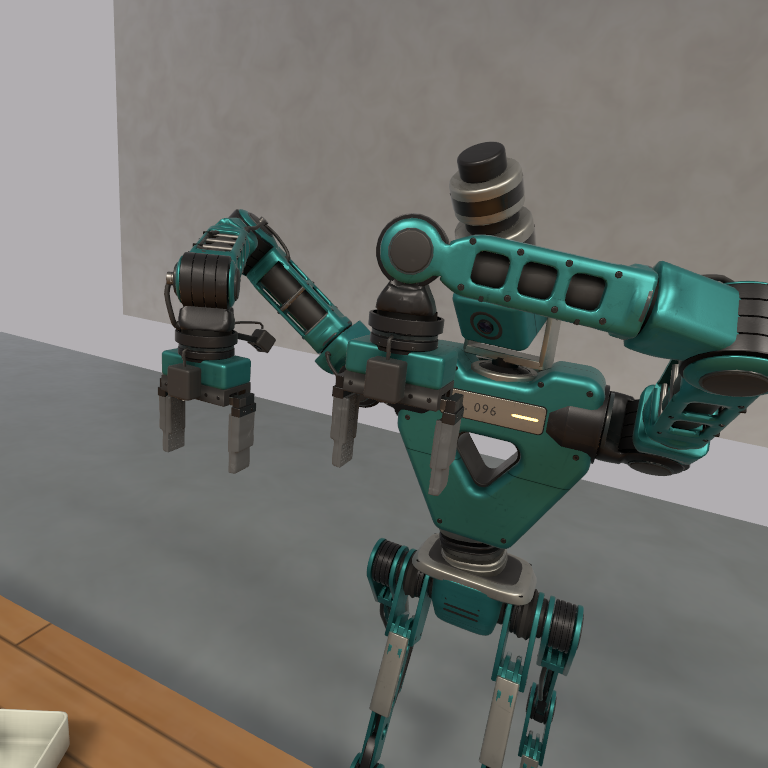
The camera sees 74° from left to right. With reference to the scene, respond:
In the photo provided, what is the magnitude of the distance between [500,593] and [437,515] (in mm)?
175

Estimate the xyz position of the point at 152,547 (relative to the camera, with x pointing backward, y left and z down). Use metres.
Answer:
(-2.219, 1.003, 0.709)

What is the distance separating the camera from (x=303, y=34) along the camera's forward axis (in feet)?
17.762

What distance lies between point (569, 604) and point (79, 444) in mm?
3119

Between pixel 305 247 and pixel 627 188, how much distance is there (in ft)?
11.041

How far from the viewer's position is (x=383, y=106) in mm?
5227

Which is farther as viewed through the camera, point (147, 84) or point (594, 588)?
point (147, 84)

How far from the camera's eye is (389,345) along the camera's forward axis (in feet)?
1.462

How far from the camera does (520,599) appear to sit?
33.68 inches

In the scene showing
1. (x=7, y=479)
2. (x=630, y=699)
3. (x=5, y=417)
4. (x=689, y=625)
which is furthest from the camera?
(x=5, y=417)

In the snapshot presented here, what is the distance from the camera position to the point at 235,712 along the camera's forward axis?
1.506 metres

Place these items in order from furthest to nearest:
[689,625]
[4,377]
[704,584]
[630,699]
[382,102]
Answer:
[382,102] → [4,377] → [704,584] → [689,625] → [630,699]

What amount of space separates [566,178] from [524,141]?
0.528 meters

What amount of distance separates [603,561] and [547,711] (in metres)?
1.571

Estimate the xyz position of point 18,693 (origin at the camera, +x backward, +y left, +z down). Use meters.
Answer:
(-0.643, 0.459, 0.388)

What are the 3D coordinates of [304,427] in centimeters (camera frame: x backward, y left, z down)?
(-378.6, 58.8, 32.2)

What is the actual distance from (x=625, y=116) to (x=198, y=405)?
4326mm

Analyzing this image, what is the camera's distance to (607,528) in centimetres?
279.7

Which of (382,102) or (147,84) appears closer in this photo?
(382,102)

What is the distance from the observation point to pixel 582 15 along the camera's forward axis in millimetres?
4383

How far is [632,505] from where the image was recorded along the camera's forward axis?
10.178 ft

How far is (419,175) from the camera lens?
5221mm

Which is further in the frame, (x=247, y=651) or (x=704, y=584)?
(x=704, y=584)
